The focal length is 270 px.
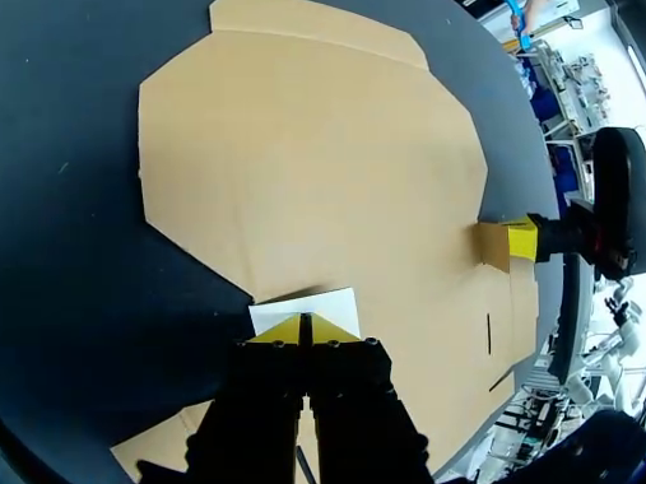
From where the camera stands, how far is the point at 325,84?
0.132 meters

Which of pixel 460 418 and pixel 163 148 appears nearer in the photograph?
pixel 163 148

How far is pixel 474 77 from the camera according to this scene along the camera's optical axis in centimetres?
25.2

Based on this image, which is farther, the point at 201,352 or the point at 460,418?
the point at 460,418

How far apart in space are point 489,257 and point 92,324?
0.836 feet

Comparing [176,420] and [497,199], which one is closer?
[176,420]

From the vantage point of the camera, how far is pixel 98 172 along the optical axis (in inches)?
3.03

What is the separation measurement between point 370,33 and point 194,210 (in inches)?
7.17

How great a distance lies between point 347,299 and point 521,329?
27.9 centimetres

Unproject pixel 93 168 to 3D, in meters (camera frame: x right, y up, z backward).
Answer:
(-0.092, 0.027, -0.076)

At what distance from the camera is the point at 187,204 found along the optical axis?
9.5 cm

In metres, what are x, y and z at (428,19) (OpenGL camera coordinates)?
(0.134, 0.262, -0.222)

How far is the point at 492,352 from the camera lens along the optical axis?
21.2 centimetres

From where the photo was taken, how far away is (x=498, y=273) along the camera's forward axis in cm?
21.8

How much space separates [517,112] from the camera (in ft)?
1.121

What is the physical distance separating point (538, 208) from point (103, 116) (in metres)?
0.503

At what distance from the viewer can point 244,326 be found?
0.105m
